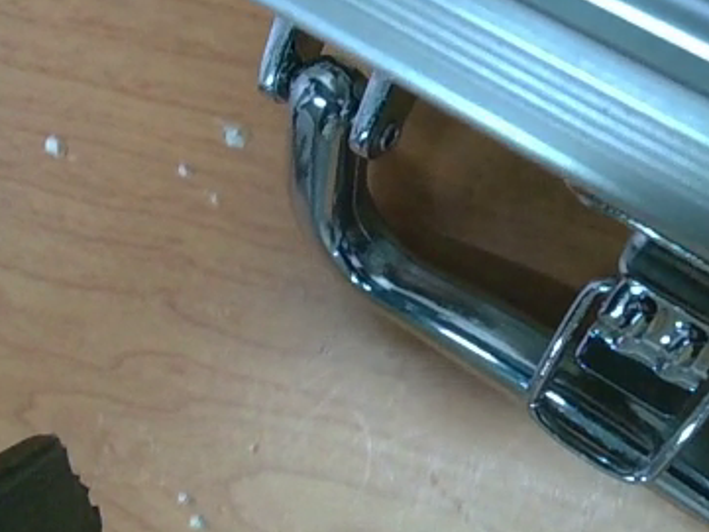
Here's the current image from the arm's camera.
- Calculate the distance from the point at (215,240) to the chrome latch seen at (635,368).
A) 0.040 meters
B) 0.076 meters
- B
- How far does the camera sit from the chrome latch seen at (635,368)?
A) 0.095 meters
B) 0.044 meters
- A
- What distance separates the chrome handle seen at (378,269) from the camera?
A) 0.025 meters
B) 0.120 meters
C) 0.263 meters
D) 0.055 meters
- B
